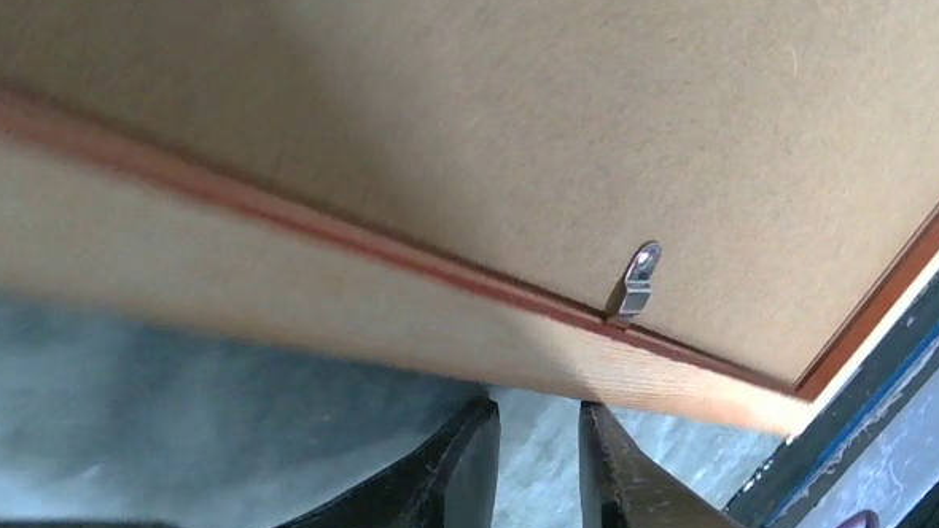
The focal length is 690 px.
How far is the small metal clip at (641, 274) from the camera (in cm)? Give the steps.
Physical size ~ 2.0 cm
Edges: (616, 325), (658, 243)
Apparent size = sqrt((658 - 616)**2 + (325 - 243)**2) = 92 px
Depth = focal length * physical size / apparent size = 690 * 2.0 / 92 = 15.0 cm
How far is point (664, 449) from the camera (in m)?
0.227
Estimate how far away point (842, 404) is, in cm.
32.0
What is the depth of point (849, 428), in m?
0.345
